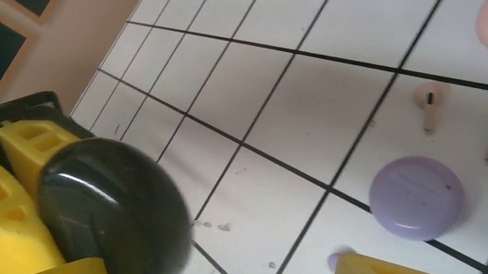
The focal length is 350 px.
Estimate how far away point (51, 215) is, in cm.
9.4
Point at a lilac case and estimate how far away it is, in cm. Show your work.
Position in the image: (417, 196)
Endpoints: (386, 229), (448, 168)
Span in pixels = √((448 - 386)² + (229 - 168)²) = 87 px
Actual span ≈ 4.8 cm
Distance = focal length × actual span / span in pixels = 350 × 4.8 / 87 = 19.3 cm
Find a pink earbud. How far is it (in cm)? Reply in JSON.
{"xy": [429, 103], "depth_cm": 21.8}
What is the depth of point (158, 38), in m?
0.52
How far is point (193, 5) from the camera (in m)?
0.49
